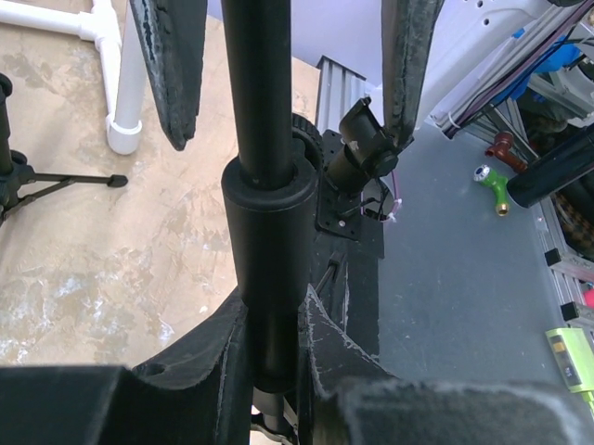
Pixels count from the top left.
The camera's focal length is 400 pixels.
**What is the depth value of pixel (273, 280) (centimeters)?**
Maybe 9.2 cm.

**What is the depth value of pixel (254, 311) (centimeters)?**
Maybe 11.0 cm.

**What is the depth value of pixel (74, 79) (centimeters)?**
Maybe 50.8 cm.

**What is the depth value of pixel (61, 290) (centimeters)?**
Maybe 38.1 cm.

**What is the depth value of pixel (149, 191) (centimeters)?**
Maybe 47.6 cm.

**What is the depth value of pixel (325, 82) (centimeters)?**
Maybe 74.7 cm.

